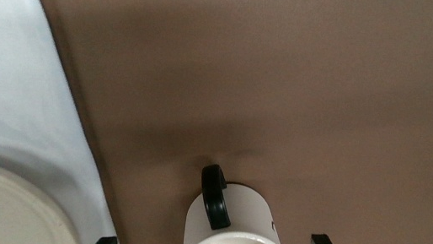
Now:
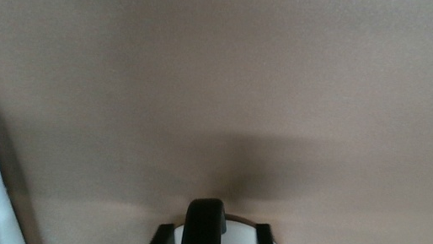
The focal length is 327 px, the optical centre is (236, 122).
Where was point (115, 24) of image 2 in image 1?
[153, 86]
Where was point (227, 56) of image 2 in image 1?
[208, 90]
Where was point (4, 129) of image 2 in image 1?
[100, 153]
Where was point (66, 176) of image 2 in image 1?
[135, 174]
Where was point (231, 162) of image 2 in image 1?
[223, 147]
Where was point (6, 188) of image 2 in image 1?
[101, 190]
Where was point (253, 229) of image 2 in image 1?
[245, 186]
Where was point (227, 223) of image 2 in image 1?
[229, 184]
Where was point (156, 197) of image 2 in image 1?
[186, 177]
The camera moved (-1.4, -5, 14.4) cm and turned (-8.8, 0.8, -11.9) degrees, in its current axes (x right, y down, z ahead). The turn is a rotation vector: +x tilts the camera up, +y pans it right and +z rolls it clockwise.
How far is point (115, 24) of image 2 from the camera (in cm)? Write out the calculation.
Same point in image 1: (153, 86)
Lens distortion: small
Corrected for the turn = (153, 86) rotated by (8.8, -0.8, 11.9) degrees = (160, 16)
Parallax in x = 160 − 115 = 45 px
Pixels from centre = 160 − 236 = -76 px
Depth = (focal length × move right − pixels from centre × move ahead) / parallax = (327 × (-1.4) − (-76) × 14.4) / 45 = (-457.8 − (-1094.4)) / 45 = 636.6 / 45 = 14.1 cm
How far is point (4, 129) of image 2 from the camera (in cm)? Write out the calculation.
Same point in image 1: (100, 153)
Lens distortion: small
Corrected for the turn = (100, 153) rotated by (8.8, -0.8, 11.9) degrees = (96, 74)
Parallax in x = 96 − 4 = 92 px
Pixels from centre = 96 − 236 = -140 px
Depth = (focal length × move right − pixels from centre × move ahead) / parallax = (327 × (-1.4) − (-140) × 14.4) / 92 = (-457.8 − (-2016)) / 92 = 1558.2 / 92 = 16.9 cm
